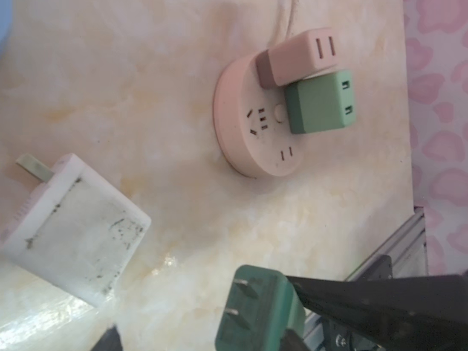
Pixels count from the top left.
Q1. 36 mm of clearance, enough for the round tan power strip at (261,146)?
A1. Nope

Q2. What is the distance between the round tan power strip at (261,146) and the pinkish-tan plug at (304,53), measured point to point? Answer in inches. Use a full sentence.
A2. Between the round tan power strip at (261,146) and the pinkish-tan plug at (304,53), the distance is 2.7 in.

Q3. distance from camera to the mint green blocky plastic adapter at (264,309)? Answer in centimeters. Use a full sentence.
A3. In camera coordinates, the mint green blocky plastic adapter at (264,309) has a depth of 11.4 cm.

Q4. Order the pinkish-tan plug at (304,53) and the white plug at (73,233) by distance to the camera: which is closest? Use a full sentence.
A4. Weighing the pinkish-tan plug at (304,53) against the white plug at (73,233) for camera distance, the nearer is the white plug.

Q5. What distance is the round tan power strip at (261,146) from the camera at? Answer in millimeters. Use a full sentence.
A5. From where the picture was taken, the round tan power strip at (261,146) is about 228 mm away.

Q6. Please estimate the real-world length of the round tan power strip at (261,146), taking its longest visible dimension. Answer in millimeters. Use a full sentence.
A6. The actual length of the round tan power strip at (261,146) is close to 93 mm.

